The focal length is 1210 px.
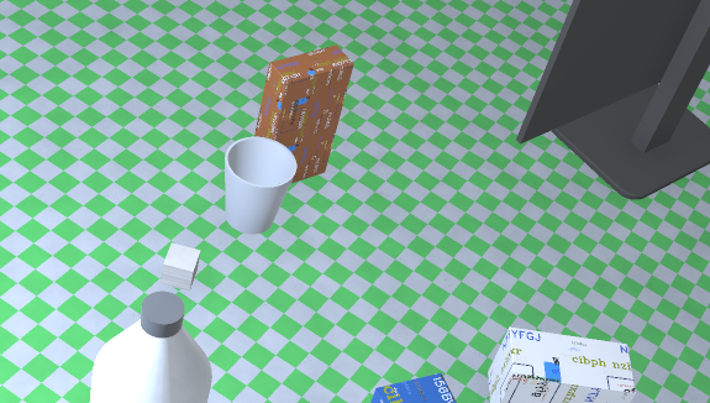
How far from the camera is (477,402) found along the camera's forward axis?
1258 mm

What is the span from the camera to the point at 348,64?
4.357 feet

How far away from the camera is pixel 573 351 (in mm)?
1227

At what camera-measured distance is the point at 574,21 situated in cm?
126.8

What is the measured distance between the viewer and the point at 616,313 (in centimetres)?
138.9

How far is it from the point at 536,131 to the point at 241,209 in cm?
35.1

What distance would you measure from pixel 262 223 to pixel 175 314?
1.587ft

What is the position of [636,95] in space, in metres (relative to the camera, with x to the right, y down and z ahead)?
(0.392, -0.147, 1.673)

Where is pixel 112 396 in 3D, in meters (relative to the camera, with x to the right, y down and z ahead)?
(-0.175, 0.141, 0.891)

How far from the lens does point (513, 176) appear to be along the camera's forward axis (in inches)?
59.71

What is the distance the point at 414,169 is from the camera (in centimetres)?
148.6

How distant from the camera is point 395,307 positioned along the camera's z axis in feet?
4.350

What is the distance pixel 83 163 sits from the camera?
1.378 meters

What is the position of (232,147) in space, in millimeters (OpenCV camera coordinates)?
(-132, -58, 1323)
